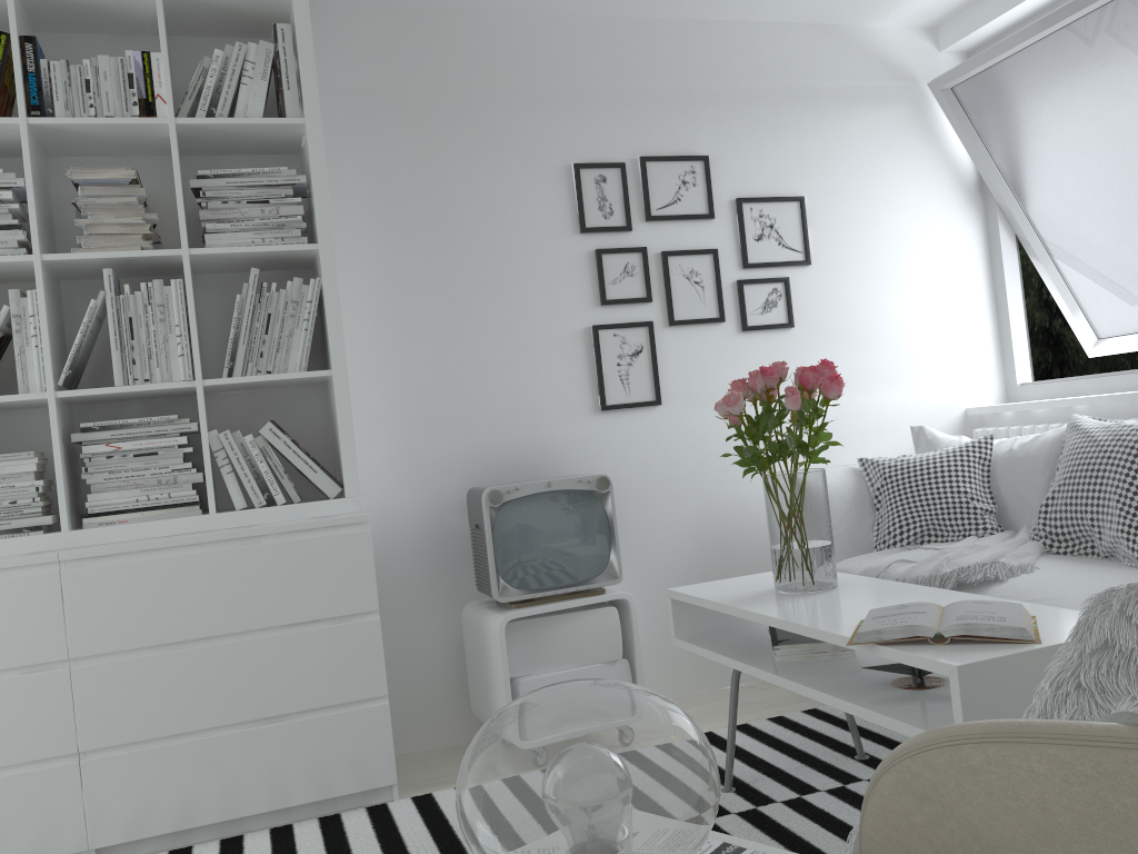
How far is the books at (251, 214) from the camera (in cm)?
299.8
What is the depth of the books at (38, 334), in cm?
279.0
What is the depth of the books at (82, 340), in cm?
279.4
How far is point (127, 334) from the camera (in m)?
2.824
